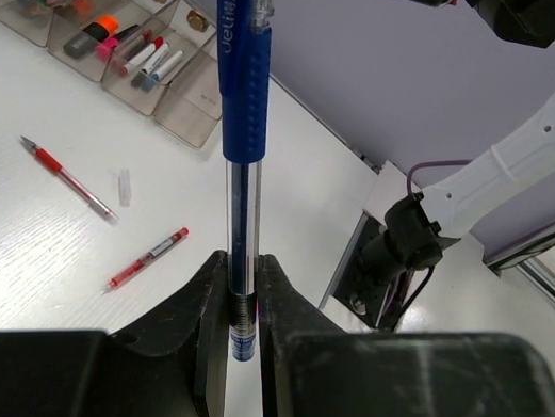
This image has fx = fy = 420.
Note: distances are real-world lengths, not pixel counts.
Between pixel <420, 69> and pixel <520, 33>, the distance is 54.6 centimeters.
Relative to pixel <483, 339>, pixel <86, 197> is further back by 40.1 centimeters.
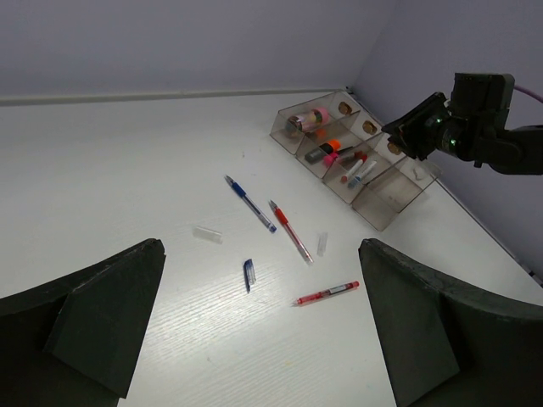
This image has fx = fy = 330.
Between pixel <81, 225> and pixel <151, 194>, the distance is 10.7 centimeters.
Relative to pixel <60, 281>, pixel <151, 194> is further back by 41.6 centimeters.
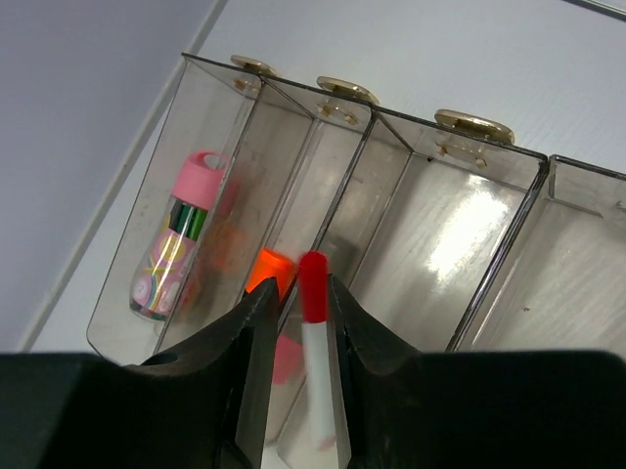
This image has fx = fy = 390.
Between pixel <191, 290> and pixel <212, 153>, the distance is 10.5 centimeters.
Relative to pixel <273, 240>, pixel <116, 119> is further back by 10.4 centimeters.
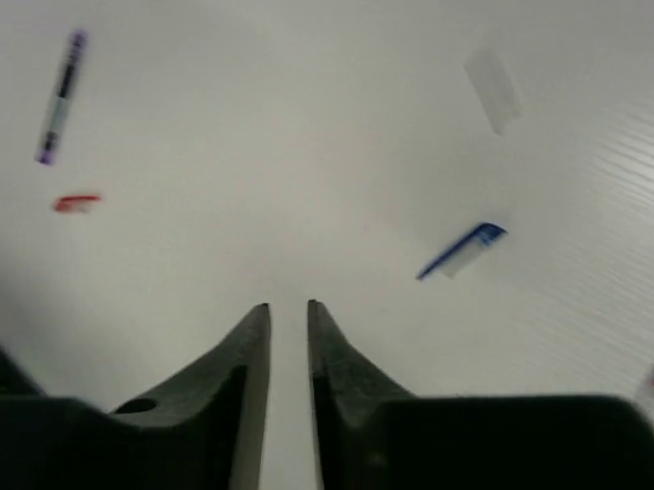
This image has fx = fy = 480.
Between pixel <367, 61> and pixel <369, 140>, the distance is 4.8 centimeters.
